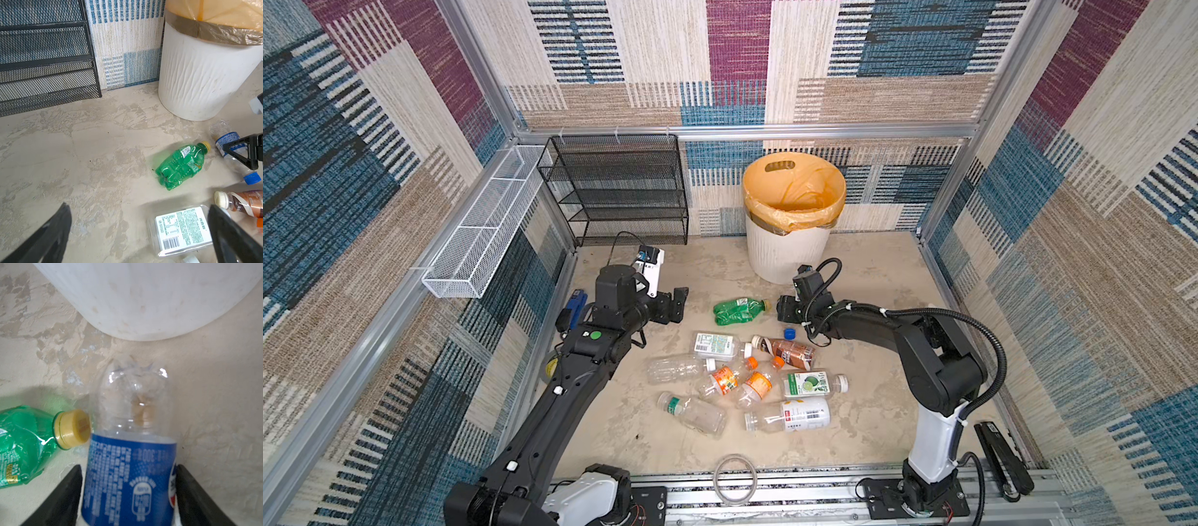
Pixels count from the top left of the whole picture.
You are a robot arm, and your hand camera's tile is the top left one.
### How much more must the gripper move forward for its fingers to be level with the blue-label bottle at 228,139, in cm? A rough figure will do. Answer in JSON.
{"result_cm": 25}

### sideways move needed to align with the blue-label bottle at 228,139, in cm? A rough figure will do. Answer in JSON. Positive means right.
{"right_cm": 22}

